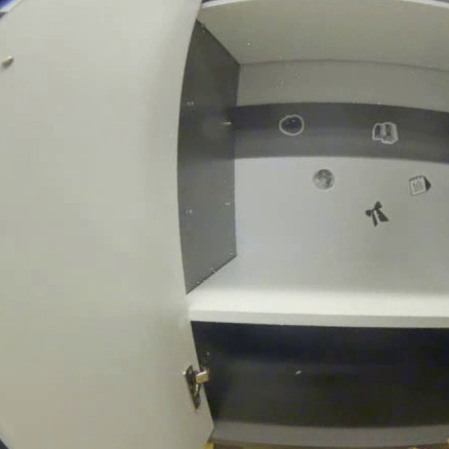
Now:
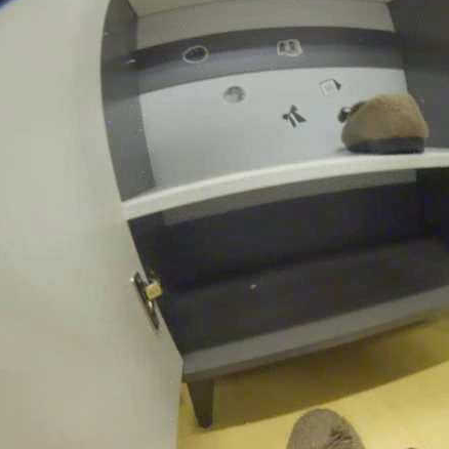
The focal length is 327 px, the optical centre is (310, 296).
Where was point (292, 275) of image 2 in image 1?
[336, 369]
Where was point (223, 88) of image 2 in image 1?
[314, 170]
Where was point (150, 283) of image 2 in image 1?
[201, 371]
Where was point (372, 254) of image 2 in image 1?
[416, 364]
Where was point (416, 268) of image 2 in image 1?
[448, 390]
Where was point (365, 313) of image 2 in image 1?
[378, 430]
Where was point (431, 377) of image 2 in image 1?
out of view
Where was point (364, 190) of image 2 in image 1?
hidden
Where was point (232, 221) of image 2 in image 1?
hidden
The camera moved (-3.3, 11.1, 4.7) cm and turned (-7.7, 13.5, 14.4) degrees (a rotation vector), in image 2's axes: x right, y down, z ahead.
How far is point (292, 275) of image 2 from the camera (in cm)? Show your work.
Same point in image 1: (336, 369)
Lens distortion: too large to triangulate
Estimated depth ≈ 53.7 cm
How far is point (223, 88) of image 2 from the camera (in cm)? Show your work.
Same point in image 1: (314, 170)
Lens distortion: too large to triangulate
Estimated depth ≈ 44.3 cm
